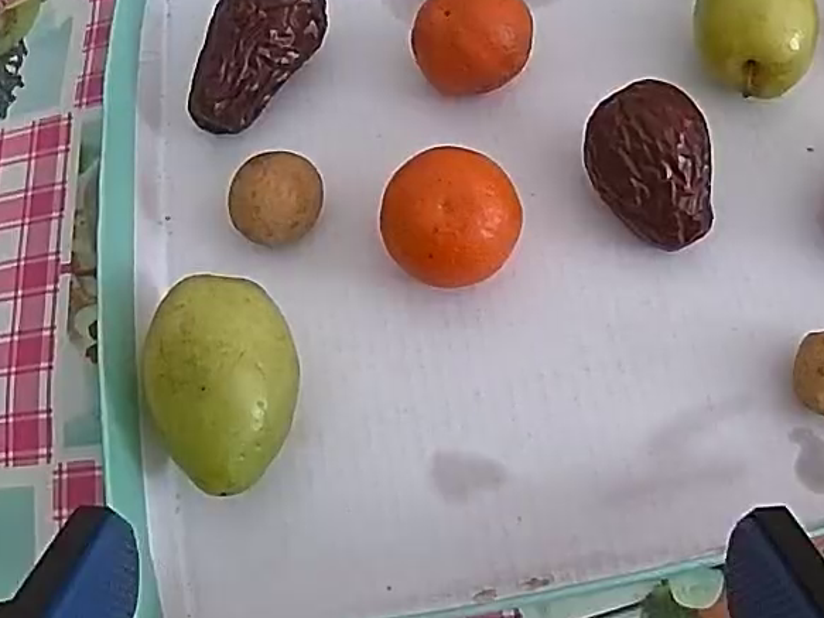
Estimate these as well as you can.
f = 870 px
[request] The small brown round fruit at (276, 191) sits toward which compass direction, west or east, if this photo was taken with the camera level and looking north?
1: west
2: east
[reply] 1
[request] If the robot turns its camera a little to the right, does the white tray at (583, 415) move toward the middle of the view?
1: yes
2: no
[reply] 1
